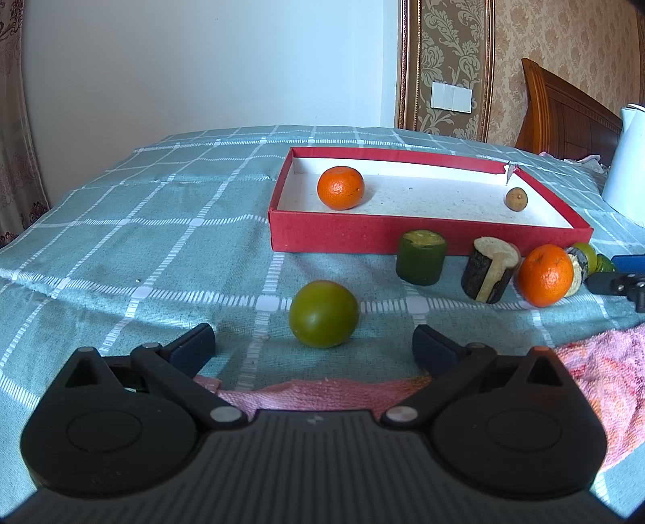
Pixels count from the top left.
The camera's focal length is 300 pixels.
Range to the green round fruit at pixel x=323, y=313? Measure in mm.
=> approximately 136 mm
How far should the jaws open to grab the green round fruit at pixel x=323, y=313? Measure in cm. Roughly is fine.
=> approximately 3 cm
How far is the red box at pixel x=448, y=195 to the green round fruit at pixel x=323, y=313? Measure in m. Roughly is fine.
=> approximately 0.26 m
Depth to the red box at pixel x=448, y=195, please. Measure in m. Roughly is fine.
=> approximately 0.32 m
